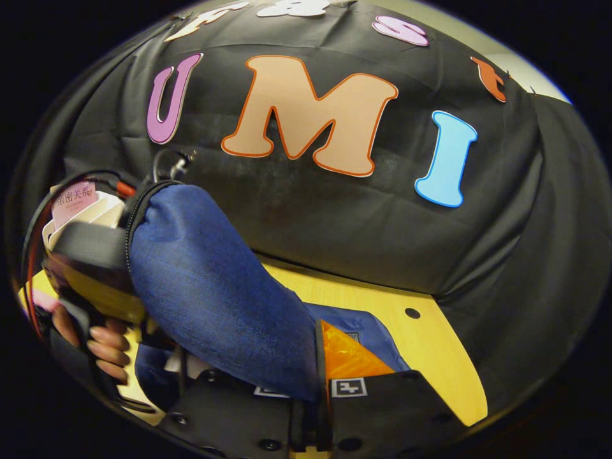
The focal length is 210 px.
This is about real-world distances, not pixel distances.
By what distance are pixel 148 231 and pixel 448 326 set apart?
0.687 metres

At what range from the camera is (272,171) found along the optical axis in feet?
1.394

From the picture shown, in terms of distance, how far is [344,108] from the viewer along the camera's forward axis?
1.160ft

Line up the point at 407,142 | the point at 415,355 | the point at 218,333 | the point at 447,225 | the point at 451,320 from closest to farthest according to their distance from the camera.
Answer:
1. the point at 218,333
2. the point at 415,355
3. the point at 407,142
4. the point at 447,225
5. the point at 451,320

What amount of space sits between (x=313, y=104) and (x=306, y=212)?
27.2cm

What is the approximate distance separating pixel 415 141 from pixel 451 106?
19.5 centimetres

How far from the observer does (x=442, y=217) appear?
18.05 inches

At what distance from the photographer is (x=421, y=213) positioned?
0.457 metres

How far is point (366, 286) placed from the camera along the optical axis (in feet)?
1.783

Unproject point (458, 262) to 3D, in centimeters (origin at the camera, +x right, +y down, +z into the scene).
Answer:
(47.8, 11.3, 50.6)

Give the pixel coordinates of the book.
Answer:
[76, 206]

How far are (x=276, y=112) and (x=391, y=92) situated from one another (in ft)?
0.869

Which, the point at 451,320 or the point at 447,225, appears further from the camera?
the point at 451,320

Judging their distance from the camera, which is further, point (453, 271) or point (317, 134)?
point (453, 271)

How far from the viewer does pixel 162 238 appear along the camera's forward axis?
0.072 metres

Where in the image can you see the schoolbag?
(210,287)

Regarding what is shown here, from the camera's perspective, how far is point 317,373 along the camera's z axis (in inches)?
2.91

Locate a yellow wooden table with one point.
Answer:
[433, 344]

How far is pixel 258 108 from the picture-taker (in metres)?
0.352

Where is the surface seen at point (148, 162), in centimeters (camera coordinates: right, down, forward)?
(-43.9, -21.4, 41.7)
